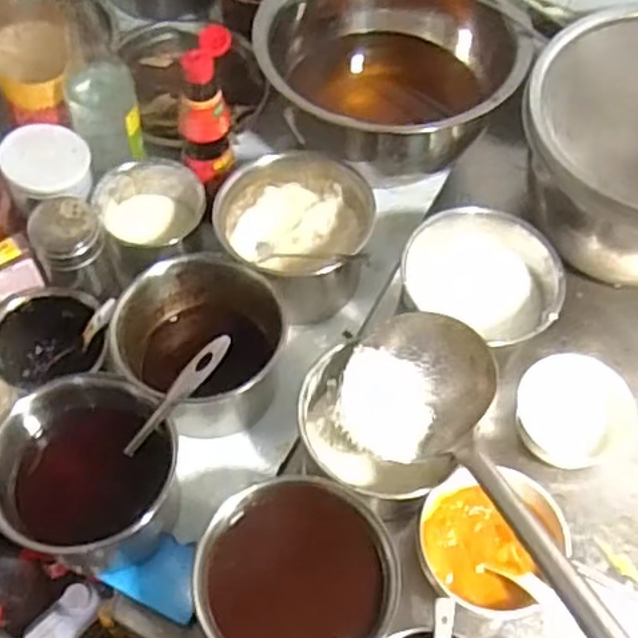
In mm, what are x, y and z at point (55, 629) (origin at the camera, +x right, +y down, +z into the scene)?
(-450, 530, 1281)

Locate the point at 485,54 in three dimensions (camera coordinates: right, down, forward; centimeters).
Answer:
(19.1, -30.3, 90.9)

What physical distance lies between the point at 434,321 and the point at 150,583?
0.348 meters

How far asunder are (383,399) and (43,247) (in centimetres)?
34.4

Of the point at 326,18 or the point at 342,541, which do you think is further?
the point at 326,18

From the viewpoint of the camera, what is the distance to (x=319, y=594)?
2.018ft

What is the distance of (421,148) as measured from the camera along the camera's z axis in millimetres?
888

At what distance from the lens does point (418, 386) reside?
0.686 metres

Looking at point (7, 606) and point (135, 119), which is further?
point (7, 606)

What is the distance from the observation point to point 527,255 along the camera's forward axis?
79.5 cm

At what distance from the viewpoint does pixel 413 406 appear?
2.227 feet

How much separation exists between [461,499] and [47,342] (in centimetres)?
44.4

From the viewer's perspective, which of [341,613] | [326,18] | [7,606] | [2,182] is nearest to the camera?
[341,613]

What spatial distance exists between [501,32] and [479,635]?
63.4cm

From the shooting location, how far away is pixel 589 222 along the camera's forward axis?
0.829m

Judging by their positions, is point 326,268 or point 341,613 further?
point 326,268

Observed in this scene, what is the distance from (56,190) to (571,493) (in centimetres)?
59.9

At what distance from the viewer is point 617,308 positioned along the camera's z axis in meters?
0.878

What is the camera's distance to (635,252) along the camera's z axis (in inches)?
32.37

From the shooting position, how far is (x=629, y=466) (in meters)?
0.772

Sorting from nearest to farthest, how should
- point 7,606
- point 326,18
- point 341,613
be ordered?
point 341,613 → point 326,18 → point 7,606

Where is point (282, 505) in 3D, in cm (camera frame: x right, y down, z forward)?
(-3.0, 15.4, 63.1)

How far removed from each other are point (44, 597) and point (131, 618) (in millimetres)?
689
